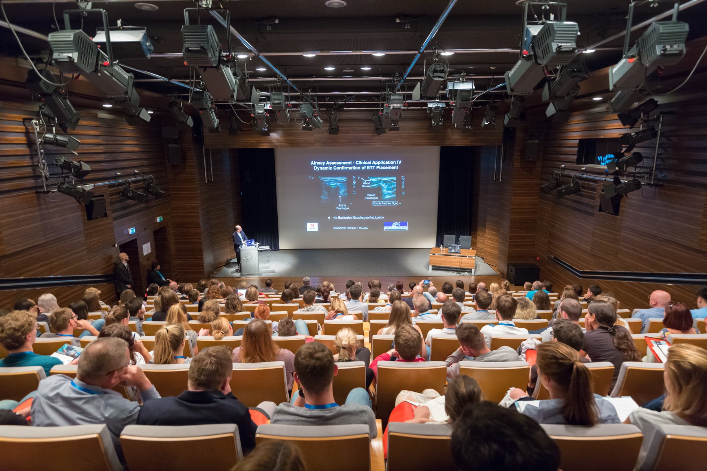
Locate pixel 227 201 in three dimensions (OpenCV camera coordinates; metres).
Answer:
(-4.16, -1.14, 13.08)

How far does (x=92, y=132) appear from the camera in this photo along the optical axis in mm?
7805

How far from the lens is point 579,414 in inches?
71.7

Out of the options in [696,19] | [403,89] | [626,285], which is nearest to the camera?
[696,19]

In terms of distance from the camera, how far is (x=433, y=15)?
16.0ft

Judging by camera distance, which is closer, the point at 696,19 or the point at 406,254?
the point at 696,19

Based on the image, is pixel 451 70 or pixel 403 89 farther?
pixel 403 89

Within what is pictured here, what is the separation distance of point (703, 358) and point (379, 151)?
1190cm

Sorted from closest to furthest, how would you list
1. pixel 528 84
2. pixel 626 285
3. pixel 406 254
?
pixel 528 84, pixel 626 285, pixel 406 254

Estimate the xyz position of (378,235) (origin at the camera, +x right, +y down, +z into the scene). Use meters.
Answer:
(0.87, 0.01, 14.08)

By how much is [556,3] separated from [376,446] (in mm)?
3803

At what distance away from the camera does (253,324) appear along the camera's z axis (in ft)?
10.00

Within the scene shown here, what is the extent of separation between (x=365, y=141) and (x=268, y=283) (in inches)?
207

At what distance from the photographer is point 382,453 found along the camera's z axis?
84.3 inches

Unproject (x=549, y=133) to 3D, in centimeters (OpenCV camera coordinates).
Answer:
(503, -263, 1016)

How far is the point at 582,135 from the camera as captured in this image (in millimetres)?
8617

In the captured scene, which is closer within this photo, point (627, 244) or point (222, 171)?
point (627, 244)

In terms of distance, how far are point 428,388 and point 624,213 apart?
6.60 metres

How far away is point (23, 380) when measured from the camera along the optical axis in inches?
99.1

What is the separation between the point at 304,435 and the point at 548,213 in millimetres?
10172

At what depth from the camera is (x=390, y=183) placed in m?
13.5

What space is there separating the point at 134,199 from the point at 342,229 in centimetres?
696

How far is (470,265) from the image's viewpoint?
11.7 m
